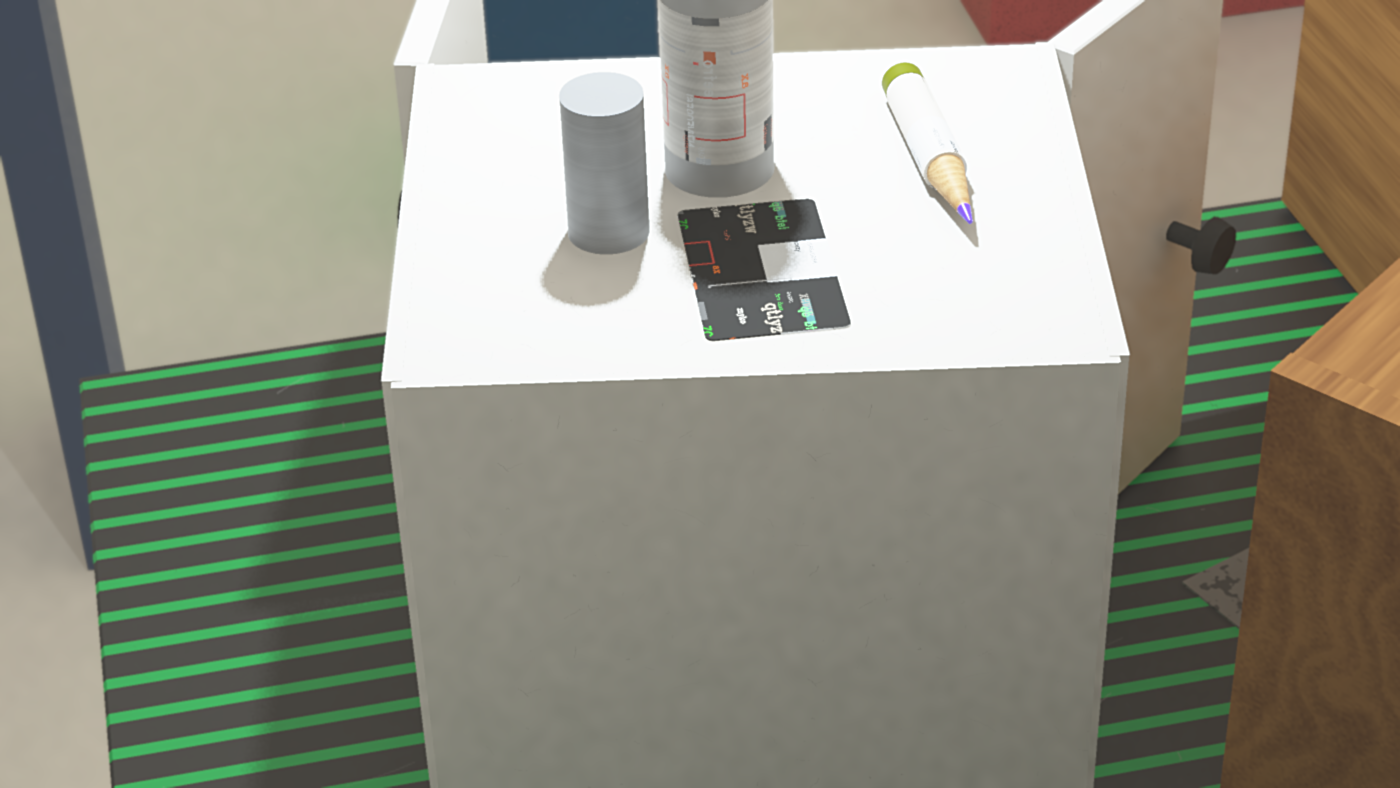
- pixel 1313,65 farther than the marker near 928,134 by: 42 cm
- deeper object, the card near 762,270 vs pixel 246,421: pixel 246,421
- dist pixel 379,127 to the card near 762,270: 230 cm
- farther item, pixel 379,127 vs the cylinder near 605,162: pixel 379,127
